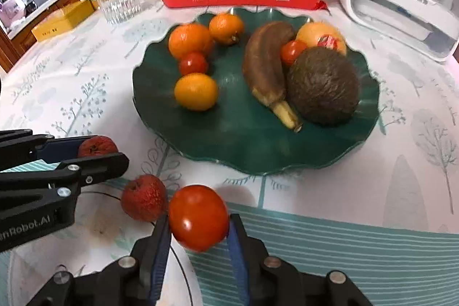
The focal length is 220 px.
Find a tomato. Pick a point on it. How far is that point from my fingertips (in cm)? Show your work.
Where the fingertips would meet: pixel (200, 223), depth ≈ 12.9 cm
Tomato: pixel (196, 211), depth ≈ 10.9 cm
Forward = object depth - fingertip depth = 10.9 - 12.9 = -2.0 cm
Right of the fingertips ≈ -0.2 cm
Down from the fingertips ≈ -1.2 cm
Distance = sqrt(forward^2 + right^2 + down^2) = sqrt((-2.0)^2 + (-0.2)^2 + (-1.2)^2) = 2.3 cm
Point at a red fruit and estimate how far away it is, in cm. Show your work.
Pixel: (144, 198)
Edge pixels: (144, 175), (144, 221)
Size in the image = 221 - 175 = 46 px
True size ≈ 3.0 cm
Distance from the camera = focal length * true size / size in the image = 220 * 3.0 / 46 = 14.3 cm
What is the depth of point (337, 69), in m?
0.120
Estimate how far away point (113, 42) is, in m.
0.303
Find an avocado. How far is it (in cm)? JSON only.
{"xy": [323, 85], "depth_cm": 12.4}
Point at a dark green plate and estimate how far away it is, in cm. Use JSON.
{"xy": [238, 134], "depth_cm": 16.9}
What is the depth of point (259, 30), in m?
0.178
